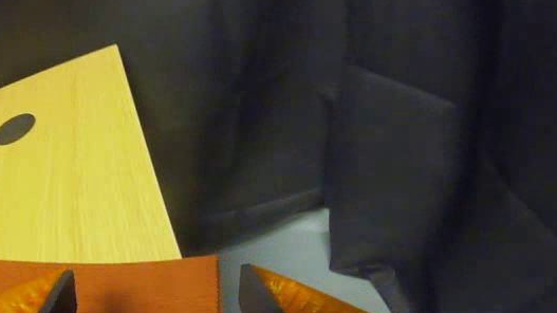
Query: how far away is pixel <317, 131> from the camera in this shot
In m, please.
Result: 0.707 m
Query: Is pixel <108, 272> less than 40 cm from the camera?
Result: yep
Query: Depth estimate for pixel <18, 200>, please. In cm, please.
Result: 21.1 cm
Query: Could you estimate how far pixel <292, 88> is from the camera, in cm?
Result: 61.5 cm
